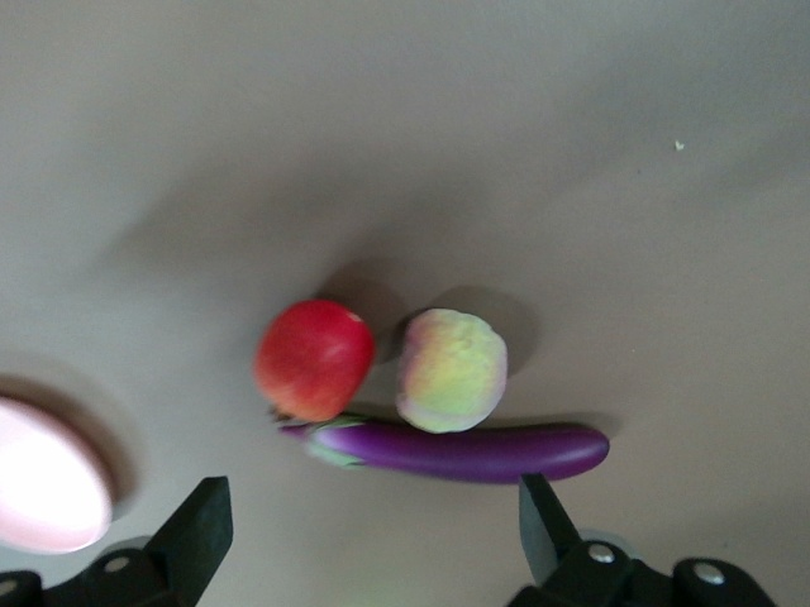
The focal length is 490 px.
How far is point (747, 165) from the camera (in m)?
0.267
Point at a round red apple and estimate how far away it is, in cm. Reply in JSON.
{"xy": [317, 348], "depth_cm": 29.2}
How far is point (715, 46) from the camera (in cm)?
24.5
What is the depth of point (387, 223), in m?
0.311
